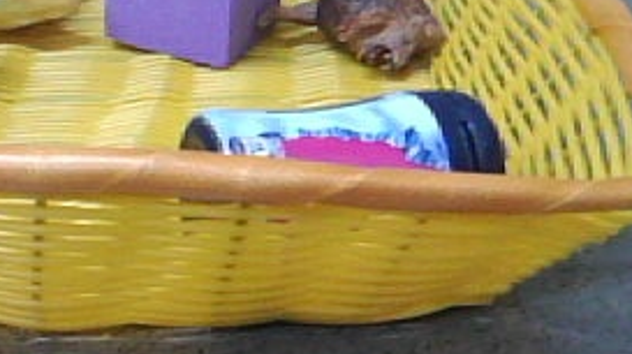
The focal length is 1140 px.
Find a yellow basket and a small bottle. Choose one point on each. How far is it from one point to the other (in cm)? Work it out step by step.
Yellow basket: pixel (52, 207), depth ≈ 25.0 cm
Small bottle: pixel (434, 130), depth ≈ 29.5 cm
Gap in the image plane ≈ 9.6 cm
Depth gap = 29.5 - 25.0 = 4.5 cm
Straight-line distance = √(gap in the image plane² + depth gap²) = √(9.6² + 4.5²) = 10.6 cm
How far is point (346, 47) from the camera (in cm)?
49.3
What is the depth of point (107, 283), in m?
0.274
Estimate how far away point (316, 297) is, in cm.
28.3
